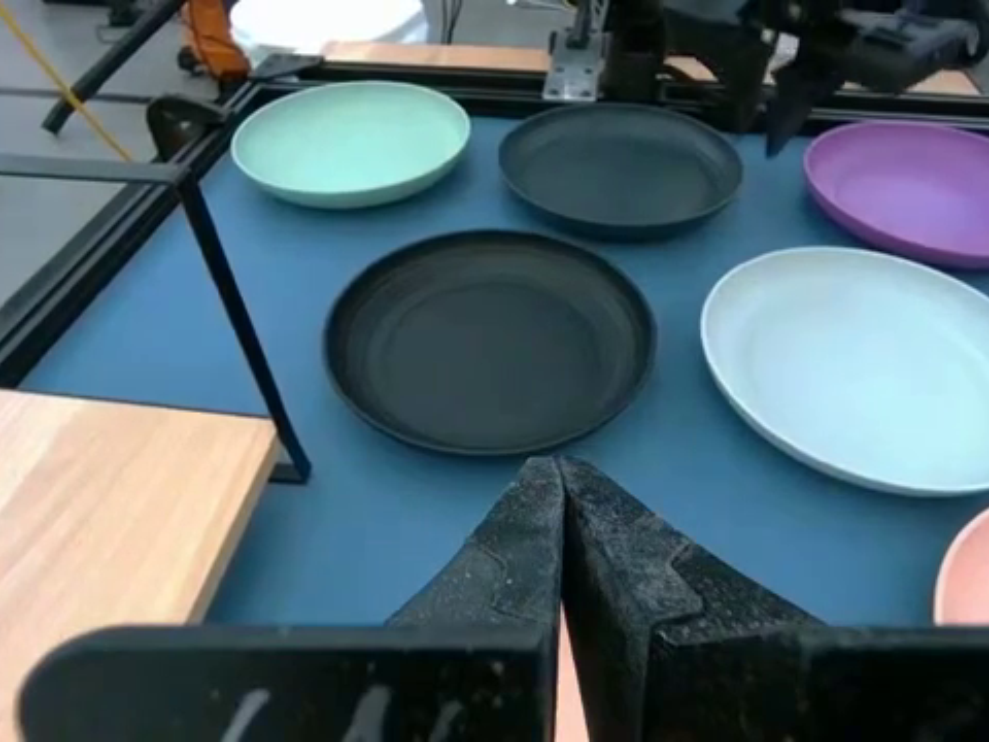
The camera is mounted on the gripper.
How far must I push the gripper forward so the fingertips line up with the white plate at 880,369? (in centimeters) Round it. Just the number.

28

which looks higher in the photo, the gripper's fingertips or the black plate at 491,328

the black plate at 491,328

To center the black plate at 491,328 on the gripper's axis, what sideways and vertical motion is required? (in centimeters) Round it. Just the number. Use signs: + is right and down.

-2, 6

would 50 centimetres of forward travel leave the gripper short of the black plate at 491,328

no

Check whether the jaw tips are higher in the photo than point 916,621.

yes

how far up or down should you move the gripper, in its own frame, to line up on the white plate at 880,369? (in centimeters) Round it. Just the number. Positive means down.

8

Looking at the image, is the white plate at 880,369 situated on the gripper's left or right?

right

